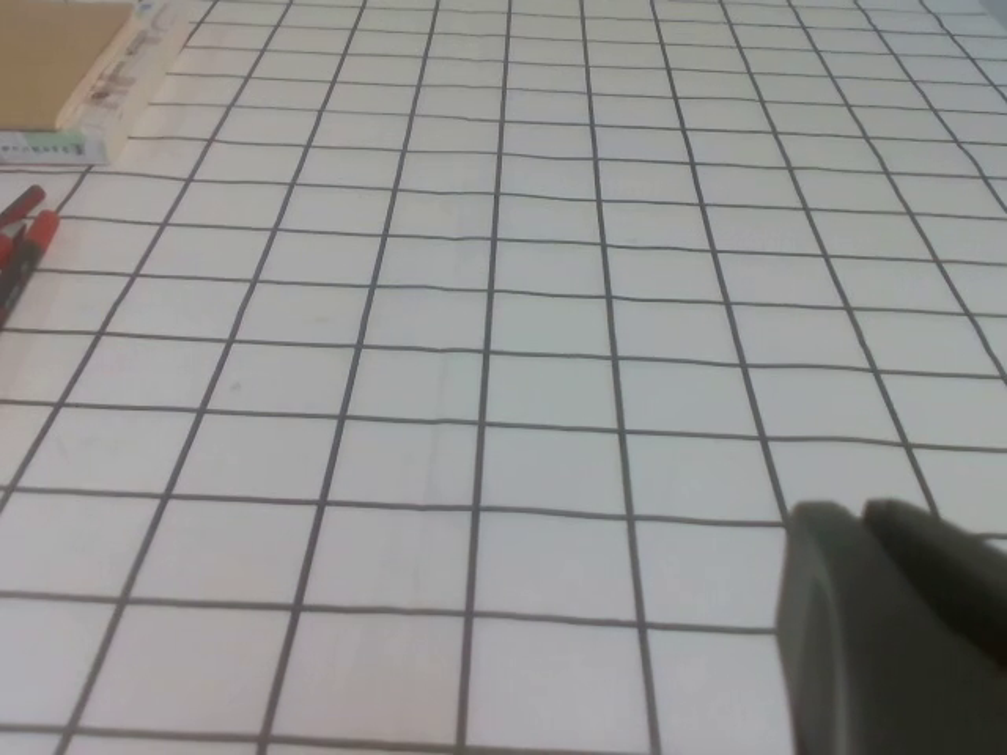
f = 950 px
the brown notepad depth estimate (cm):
49.2
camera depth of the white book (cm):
45.6
